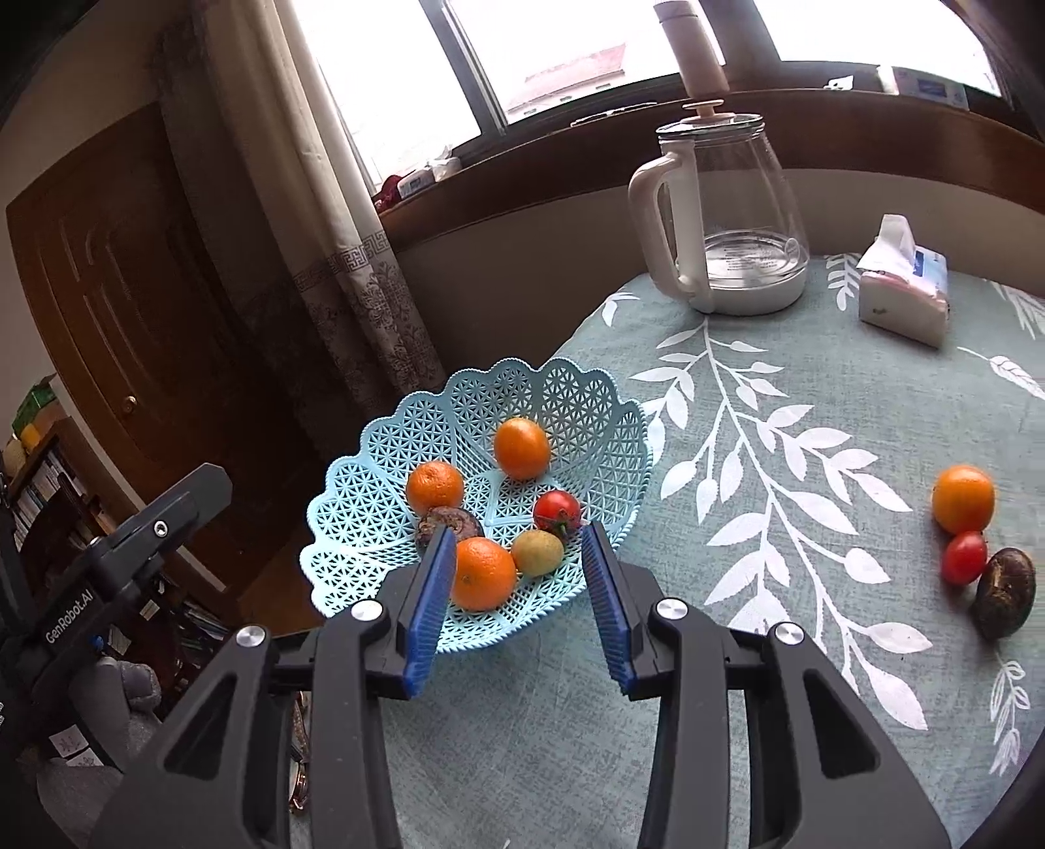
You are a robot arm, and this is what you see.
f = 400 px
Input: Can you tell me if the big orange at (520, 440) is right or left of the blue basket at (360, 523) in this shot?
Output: Right
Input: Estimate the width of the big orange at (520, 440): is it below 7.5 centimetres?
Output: Yep
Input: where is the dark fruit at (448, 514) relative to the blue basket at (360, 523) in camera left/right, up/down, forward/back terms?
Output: Right by 6.6 centimetres; up by 1.3 centimetres; back by 1.9 centimetres
